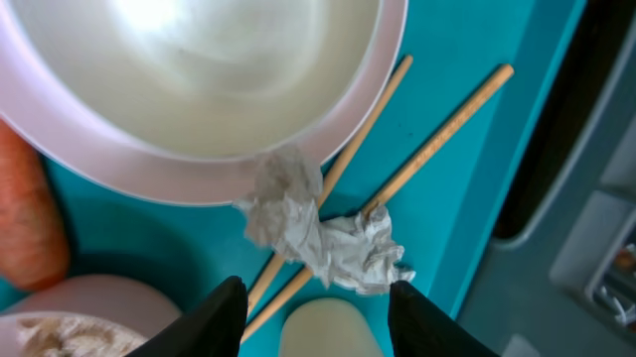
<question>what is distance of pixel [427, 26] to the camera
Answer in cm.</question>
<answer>16.2 centimeters</answer>
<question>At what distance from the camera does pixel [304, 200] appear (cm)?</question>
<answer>13.0 centimeters</answer>
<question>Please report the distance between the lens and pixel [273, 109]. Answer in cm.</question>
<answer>16.0 centimeters</answer>
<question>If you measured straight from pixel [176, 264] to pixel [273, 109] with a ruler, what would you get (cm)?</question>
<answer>11.0 centimeters</answer>
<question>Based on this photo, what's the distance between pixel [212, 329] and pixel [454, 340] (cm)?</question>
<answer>4.9 centimeters</answer>
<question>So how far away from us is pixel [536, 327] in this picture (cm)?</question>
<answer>16.4 centimeters</answer>
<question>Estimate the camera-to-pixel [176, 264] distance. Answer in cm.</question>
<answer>19.1 centimeters</answer>
